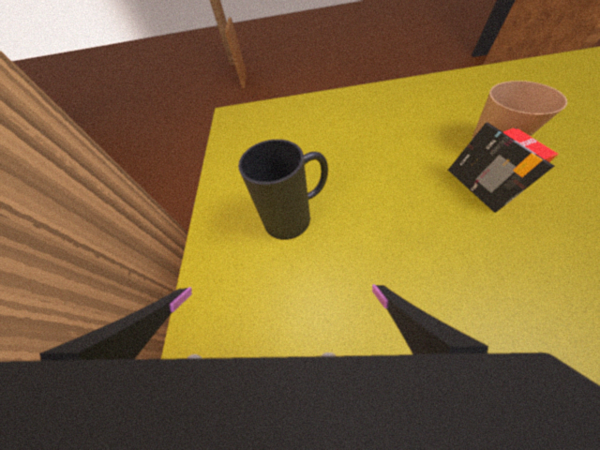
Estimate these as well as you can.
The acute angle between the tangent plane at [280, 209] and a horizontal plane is 90 deg.
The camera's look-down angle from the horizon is 56 deg.
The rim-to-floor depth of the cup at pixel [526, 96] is 7cm.
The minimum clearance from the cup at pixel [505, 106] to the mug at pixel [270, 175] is 26cm.
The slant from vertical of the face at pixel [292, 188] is 0 deg.
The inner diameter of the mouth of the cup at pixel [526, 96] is 9cm.
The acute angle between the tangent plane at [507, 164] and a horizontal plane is 77 deg.
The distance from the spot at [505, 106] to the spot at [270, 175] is 40cm.
